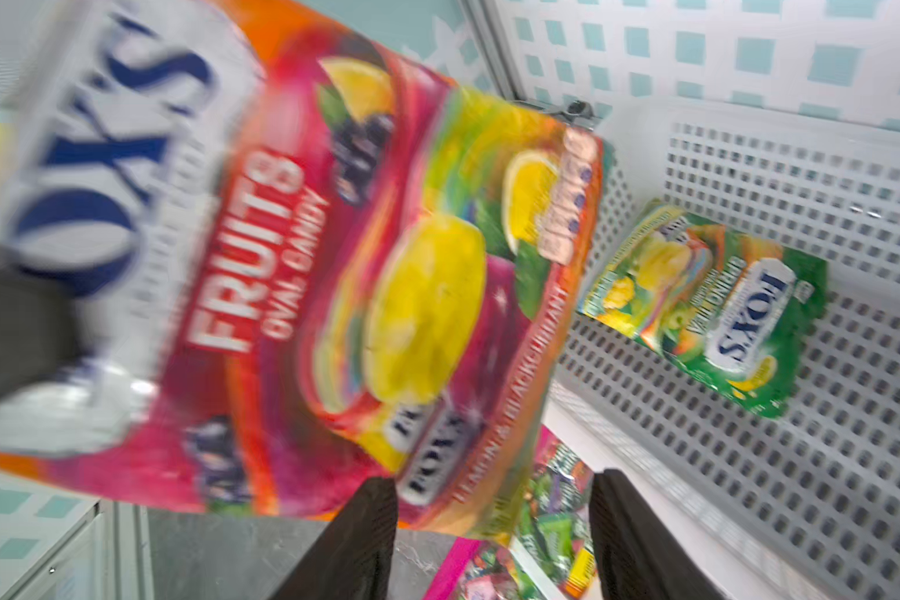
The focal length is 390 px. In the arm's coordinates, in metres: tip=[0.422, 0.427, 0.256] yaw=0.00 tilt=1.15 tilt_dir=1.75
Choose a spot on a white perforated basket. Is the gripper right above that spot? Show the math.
White perforated basket: pixel (893, 488)
Spot straight below the gripper: (617, 570)
Error right in the image ≈ 0.174 m
Error up in the image ≈ 0.037 m
Image right, in the arm's axes = (cos(yaw), sin(yaw)) = (cos(0.00), sin(0.00)) = (1.000, 0.000)
Image up, in the arm's axes = (-sin(yaw), cos(yaw)) = (0.000, 1.000)
Move = error right × image right + error up × image up = 0.174 × (1.000, 0.000) + 0.037 × (0.000, 1.000) = (0.174, 0.037) m
New position = tip + move = (0.422, 0.427) + (0.174, 0.037) = (0.596, 0.464) m
Length of the move = √(0.174² + 0.037²) = 0.178 m
Lined up (within 0.02 m)? 0.178 ≥ 0.02, so no
